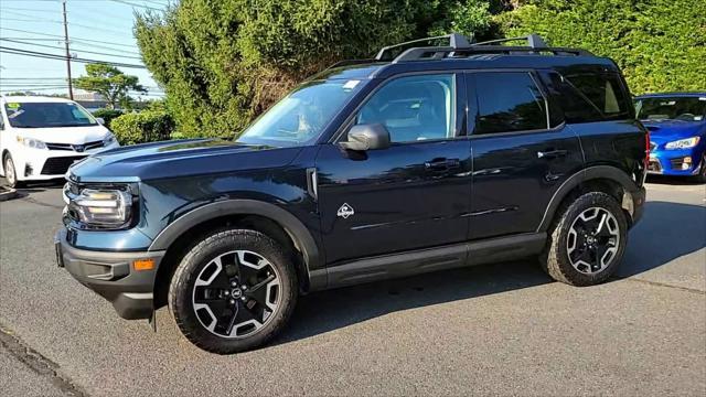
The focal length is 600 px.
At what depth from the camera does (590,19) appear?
43.8ft

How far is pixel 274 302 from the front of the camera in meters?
3.89

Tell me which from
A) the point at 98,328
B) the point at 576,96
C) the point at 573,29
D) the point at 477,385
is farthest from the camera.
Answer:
the point at 573,29

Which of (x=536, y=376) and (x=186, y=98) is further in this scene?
(x=186, y=98)

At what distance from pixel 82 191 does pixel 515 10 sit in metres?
13.2

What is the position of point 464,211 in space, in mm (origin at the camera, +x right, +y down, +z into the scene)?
(819, 93, 4383)

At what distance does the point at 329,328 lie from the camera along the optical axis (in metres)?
4.20

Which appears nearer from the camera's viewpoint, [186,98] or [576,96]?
[576,96]

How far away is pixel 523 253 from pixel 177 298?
2660 millimetres

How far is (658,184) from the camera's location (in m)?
10.5

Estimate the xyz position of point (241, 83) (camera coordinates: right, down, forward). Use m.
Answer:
(-2.64, -2.72, 14.15)

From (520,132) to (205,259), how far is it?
2.57 m

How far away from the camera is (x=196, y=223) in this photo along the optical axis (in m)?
3.63

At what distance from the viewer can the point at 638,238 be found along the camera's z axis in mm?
6625

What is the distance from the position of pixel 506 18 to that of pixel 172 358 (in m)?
13.1

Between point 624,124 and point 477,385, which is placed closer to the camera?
point 477,385

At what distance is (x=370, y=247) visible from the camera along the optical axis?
161 inches

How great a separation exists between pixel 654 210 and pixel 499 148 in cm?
476

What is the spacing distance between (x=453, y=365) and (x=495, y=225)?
52.6 inches

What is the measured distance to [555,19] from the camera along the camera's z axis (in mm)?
13766

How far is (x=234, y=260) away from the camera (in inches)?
148

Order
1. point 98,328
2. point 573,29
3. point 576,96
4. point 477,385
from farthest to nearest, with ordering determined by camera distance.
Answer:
point 573,29, point 576,96, point 98,328, point 477,385

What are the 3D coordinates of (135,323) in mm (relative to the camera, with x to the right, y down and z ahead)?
(-1557, 895, 4281)
